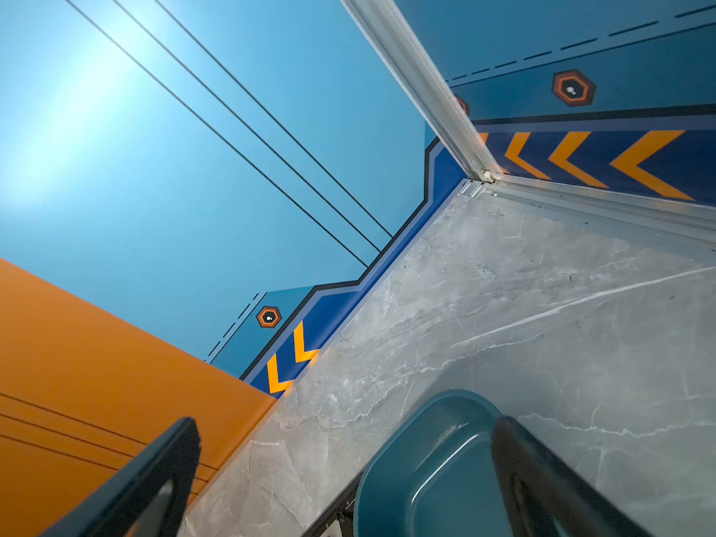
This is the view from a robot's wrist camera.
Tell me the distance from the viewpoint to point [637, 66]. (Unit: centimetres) About 26.3 cm.
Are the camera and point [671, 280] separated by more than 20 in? No.
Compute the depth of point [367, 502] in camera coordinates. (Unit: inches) About 11.3 in.
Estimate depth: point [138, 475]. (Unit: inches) About 2.7 in.
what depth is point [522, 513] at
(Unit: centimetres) About 8.5 cm.
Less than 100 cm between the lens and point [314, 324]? Yes.
